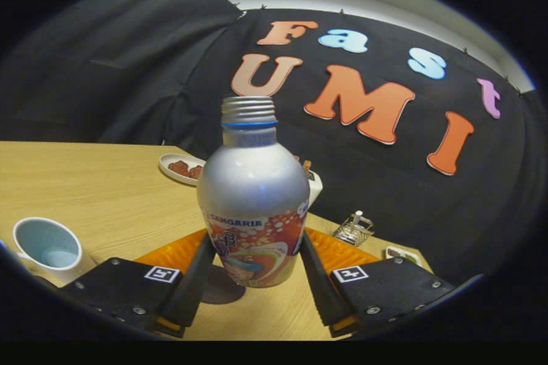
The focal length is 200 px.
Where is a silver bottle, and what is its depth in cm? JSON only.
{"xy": [254, 186], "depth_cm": 9.3}
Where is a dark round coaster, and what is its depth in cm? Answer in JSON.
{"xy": [224, 292], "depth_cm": 22.4}
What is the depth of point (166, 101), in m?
0.80
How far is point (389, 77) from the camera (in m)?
0.58
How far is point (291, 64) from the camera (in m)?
0.76
